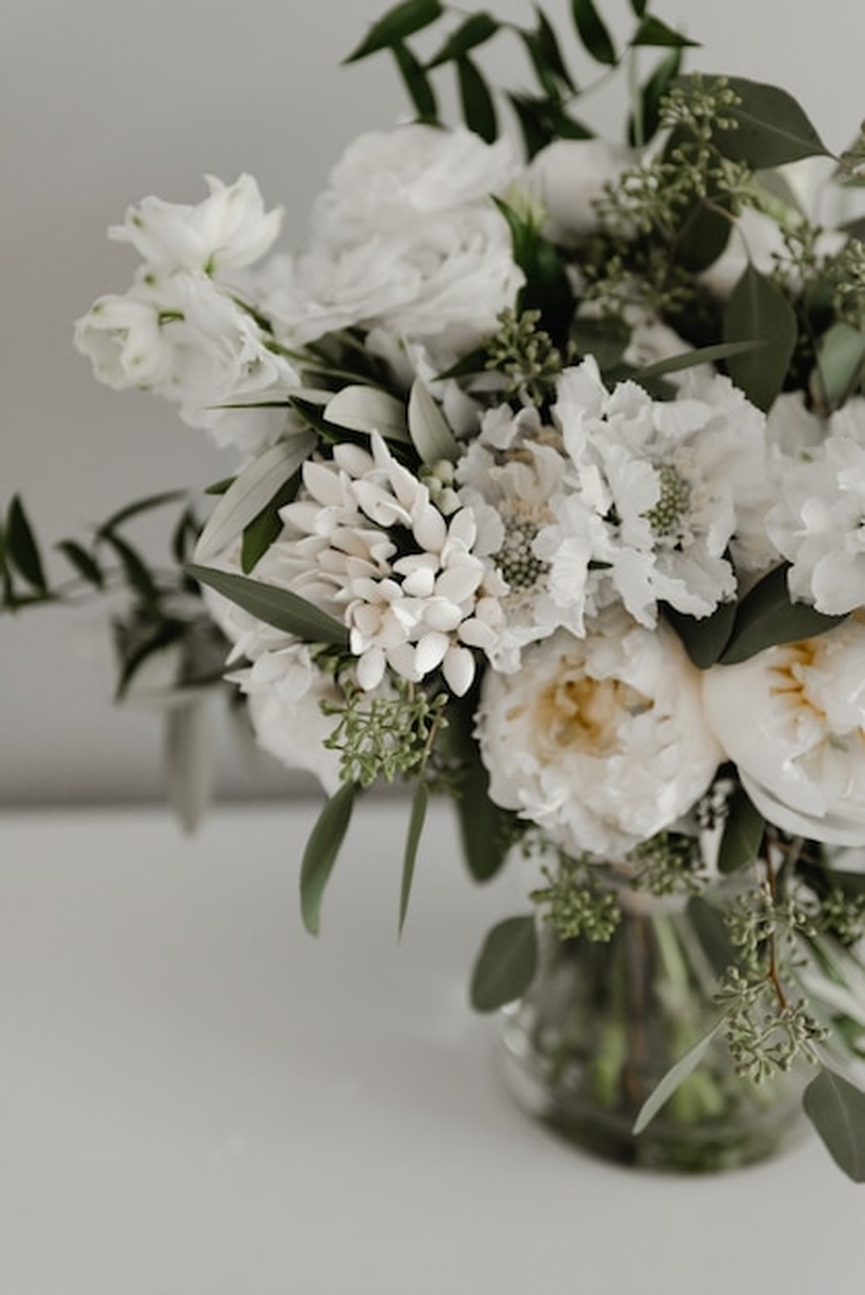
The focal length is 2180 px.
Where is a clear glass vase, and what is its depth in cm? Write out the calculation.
Pixel: (636, 1045)
Edge pixels: (541, 954), (762, 1159)
Size in the image = sqrt((762 - 541)^2 + (1159 - 954)^2) = 301 px
Actual size ≈ 12.9 cm
Distance from the camera = focal length * actual size / size in the image = 2180 * 12.9 / 301 = 93.4 cm
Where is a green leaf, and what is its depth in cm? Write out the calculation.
Pixel: (274, 607)
Edge pixels: (187, 567), (346, 640)
Size in the image = sqrt((346 - 187)^2 + (640 - 567)^2) = 175 px
Actual size ≈ 5.8 cm
Distance from the camera = focal length * actual size / size in the image = 2180 * 5.8 / 175 = 72.3 cm
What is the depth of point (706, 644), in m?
0.753
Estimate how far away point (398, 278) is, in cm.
77.4
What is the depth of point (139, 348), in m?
0.749
